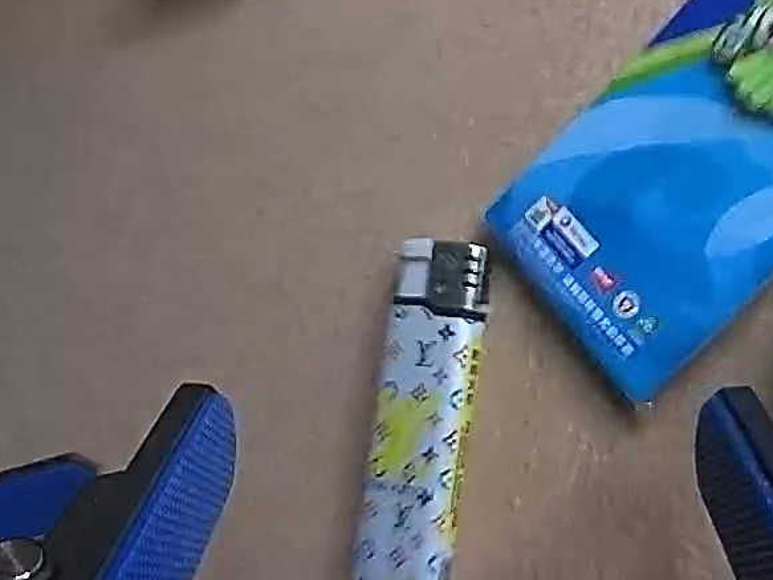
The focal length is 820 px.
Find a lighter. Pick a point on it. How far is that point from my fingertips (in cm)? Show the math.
Where the fingertips would meet: pixel (468, 413), depth ~ 12.9 cm
Lighter: pixel (439, 308), depth ~ 17.7 cm
Ahead = object depth - fingertip depth = 17.7 - 12.9 = 4.8 cm
Right of the fingertips ~ -0.6 cm
Down from the fingertips ~ -1.0 cm
Distance = sqrt(ahead**2 + right**2 + down**2) = sqrt(4.8**2 + (-0.6)**2 + (-1.0)**2) = 4.9 cm
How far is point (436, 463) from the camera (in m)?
0.166
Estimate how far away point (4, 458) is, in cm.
26.6
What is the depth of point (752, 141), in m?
0.152
